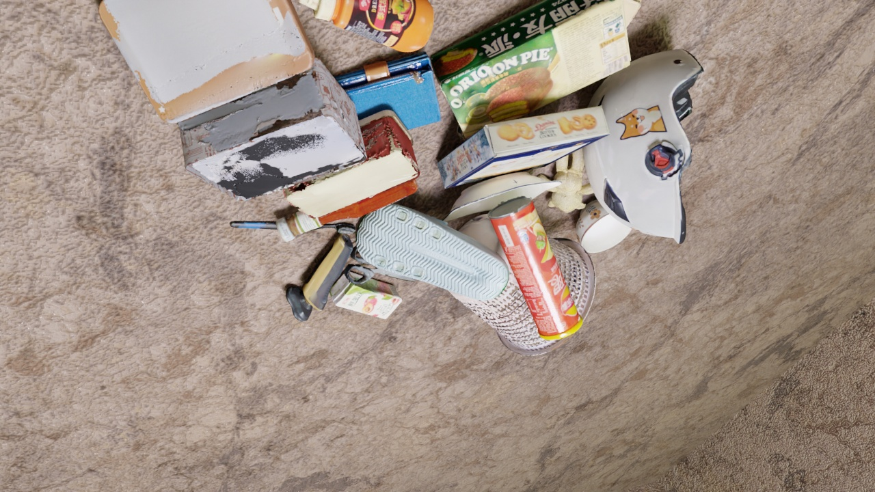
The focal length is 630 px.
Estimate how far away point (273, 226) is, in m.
0.92
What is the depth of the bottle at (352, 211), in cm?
89.4
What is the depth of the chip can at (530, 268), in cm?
94.2
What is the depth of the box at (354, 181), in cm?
80.9
